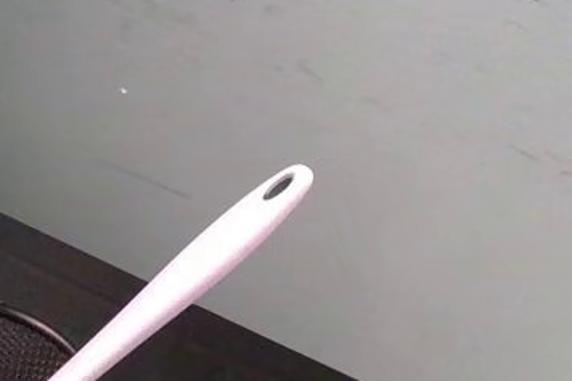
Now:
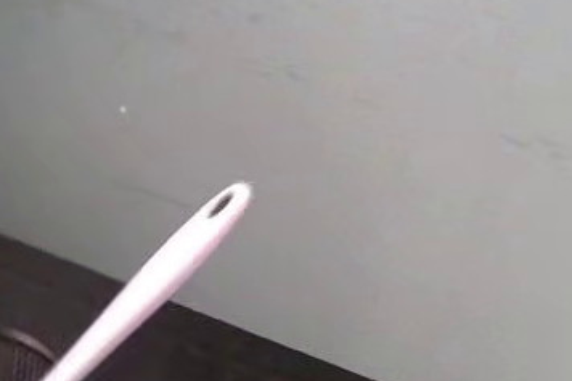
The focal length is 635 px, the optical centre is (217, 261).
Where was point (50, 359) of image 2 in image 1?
[65, 347]
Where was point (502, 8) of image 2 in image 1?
[524, 18]
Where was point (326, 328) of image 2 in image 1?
[316, 332]
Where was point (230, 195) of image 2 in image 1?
[290, 176]
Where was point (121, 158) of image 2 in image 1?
[117, 141]
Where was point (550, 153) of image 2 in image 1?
[559, 170]
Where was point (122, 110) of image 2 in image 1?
[123, 91]
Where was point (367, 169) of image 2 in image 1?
[371, 172]
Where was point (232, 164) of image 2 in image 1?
[232, 156]
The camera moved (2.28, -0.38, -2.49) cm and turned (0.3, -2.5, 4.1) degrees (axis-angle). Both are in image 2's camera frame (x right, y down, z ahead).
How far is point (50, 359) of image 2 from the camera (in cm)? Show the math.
Same point in image 1: (65, 347)
Lens distortion: small
Corrected for the turn = (65, 347) rotated by (-0.3, 2.5, -4.1) degrees = (100, 359)
Shift in x = 100 − 50 = 50 px
Pixels from centre = 100 − 217 = -117 px
Depth = (focal length × move right − pixels from centre × move ahead) / shift = (635 × 2.28 − (-117) × (-2.49)) / 50 = (1447.8 − 291.33) / 50 = 1156.47 / 50 = 23.1 cm
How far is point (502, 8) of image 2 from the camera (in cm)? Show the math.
Same point in image 1: (524, 18)
Lens distortion: small
Corrected for the turn = (524, 18) rotated by (-0.3, 2.5, -4.1) degrees = (540, -6)
Shift in x = 540 − 502 = 38 px
Pixels from centre = 540 − 217 = 323 px
Depth = (focal length × move right − pixels from centre × move ahead) / shift = (635 × 2.28 − 323 × (-2.49)) / 38 = (1447.8 − (-804.27)) / 38 = 2252.07 / 38 = 59.3 cm
